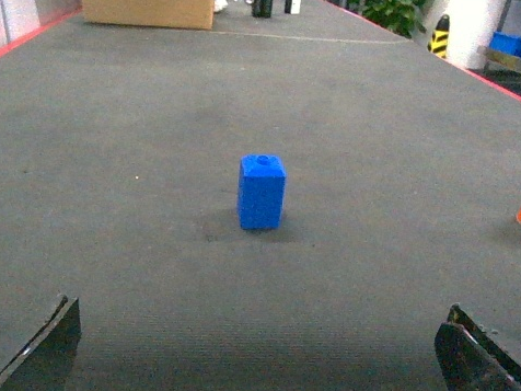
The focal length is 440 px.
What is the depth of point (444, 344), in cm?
10.0
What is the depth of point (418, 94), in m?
1.016
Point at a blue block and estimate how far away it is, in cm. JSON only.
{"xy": [263, 172], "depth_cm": 47.2}
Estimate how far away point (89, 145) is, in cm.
67.9
